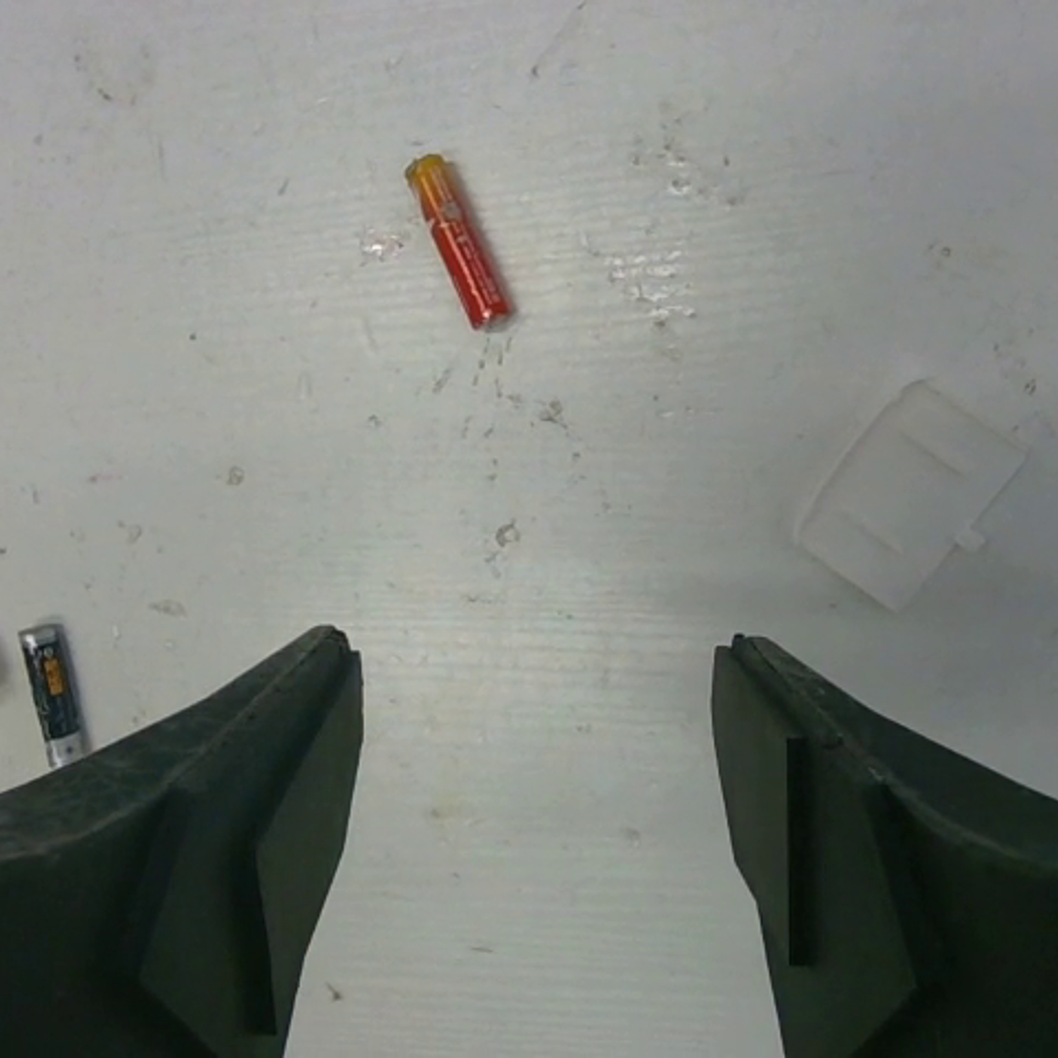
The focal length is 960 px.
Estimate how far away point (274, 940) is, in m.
0.104
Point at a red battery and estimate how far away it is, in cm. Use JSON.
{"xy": [433, 177], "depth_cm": 22.9}
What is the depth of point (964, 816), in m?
0.076
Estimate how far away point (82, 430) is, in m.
0.269
